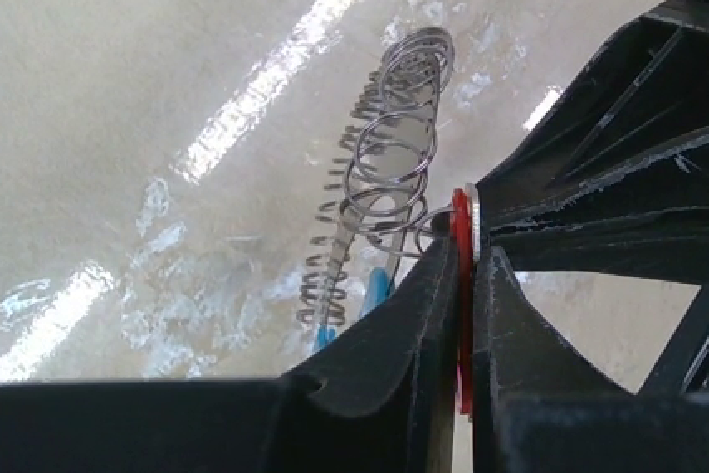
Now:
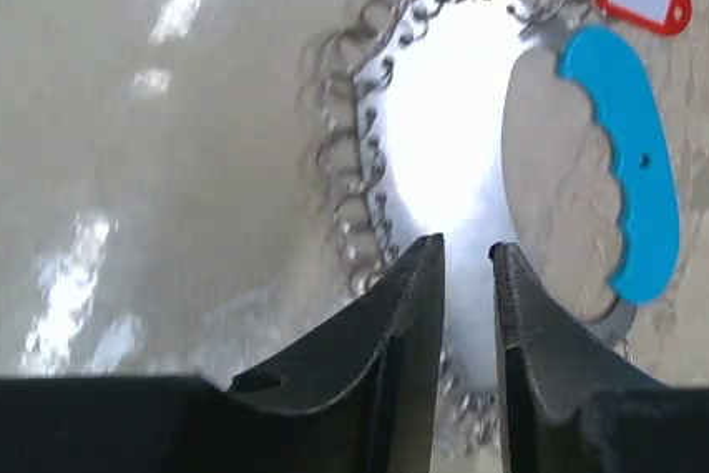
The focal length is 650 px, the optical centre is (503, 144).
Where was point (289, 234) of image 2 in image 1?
[280, 211]
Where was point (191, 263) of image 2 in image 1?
[223, 207]
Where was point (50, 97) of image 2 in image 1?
[191, 100]
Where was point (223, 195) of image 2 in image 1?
[253, 177]
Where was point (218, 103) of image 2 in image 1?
[269, 128]
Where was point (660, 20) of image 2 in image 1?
hidden
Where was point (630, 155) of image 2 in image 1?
hidden
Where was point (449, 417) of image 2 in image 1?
hidden
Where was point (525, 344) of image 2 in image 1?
on the gripper
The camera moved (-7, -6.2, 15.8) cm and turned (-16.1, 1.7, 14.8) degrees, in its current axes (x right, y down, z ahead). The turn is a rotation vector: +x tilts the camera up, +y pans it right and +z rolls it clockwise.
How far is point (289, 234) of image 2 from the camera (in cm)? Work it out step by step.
Match in image 1: (280, 211)
Lens distortion: small
Without the rotation = (280, 211) rotated by (16.1, -1.7, -14.8) degrees = (260, 87)
Disparity in y = 87 − 234 = -147 px
Pixels from centre = 87 − 144 = -57 px
Depth = (focal length × move down − pixels from centre × move ahead) ÷ disparity = (650 × (-6.2) − (-57) × 15.8) ÷ (-147) = (-4030 − (-900.6)) ÷ (-147) = -3129.4 ÷ (-147) = 21.3 cm
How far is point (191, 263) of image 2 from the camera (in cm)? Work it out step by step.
Match in image 1: (223, 207)
Lens distortion: small
Without the rotation = (223, 207) rotated by (16.1, -1.7, -14.8) degrees = (203, 98)
Disparity in y = 98 − 263 = -165 px
Pixels from centre = 98 − 144 = -46 px
Depth = (focal length × move down − pixels from centre × move ahead) ÷ disparity = (650 × (-6.2) − (-46) × 15.8) ÷ (-165) = (-4030 − (-726.8)) ÷ (-165) = -3303.2 ÷ (-165) = 20.0 cm
